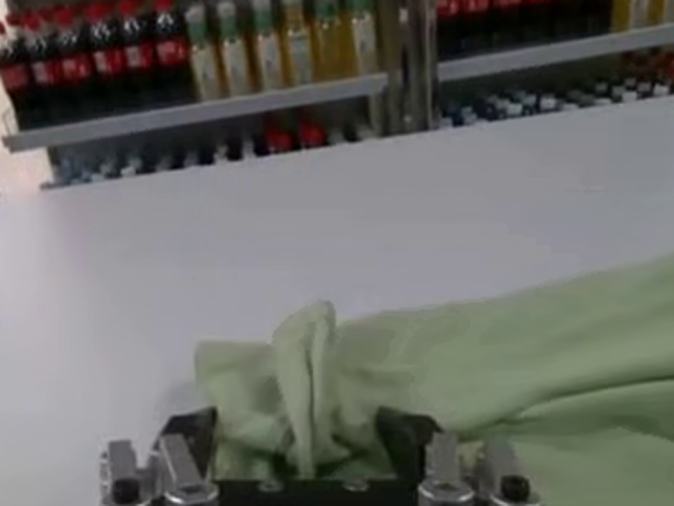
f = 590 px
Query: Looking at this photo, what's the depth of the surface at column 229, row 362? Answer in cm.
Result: 26.7 cm
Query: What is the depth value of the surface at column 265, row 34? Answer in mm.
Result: 1274 mm
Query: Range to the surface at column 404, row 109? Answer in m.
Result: 1.296 m
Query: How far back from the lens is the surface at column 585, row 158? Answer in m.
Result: 0.501 m
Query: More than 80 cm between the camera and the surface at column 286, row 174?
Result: no
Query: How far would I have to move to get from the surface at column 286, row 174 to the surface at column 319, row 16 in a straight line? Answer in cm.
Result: 87.8 cm
